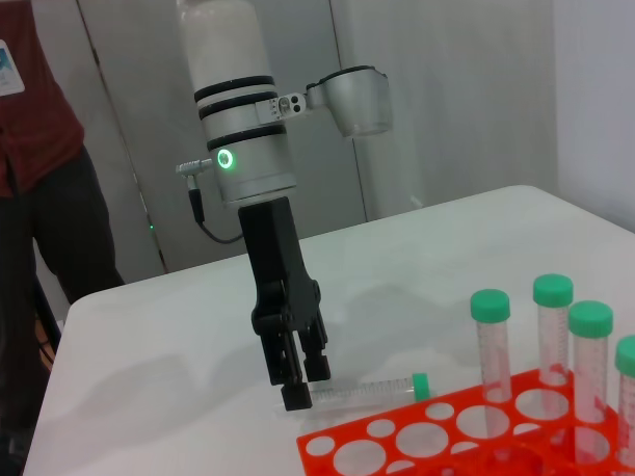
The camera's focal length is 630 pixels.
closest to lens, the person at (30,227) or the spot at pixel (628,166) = spot at pixel (628,166)
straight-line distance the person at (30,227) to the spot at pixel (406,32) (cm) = 77.8
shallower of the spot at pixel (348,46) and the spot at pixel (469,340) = spot at pixel (469,340)
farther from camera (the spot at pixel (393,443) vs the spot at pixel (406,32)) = spot at pixel (406,32)
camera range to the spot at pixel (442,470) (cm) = 36.6
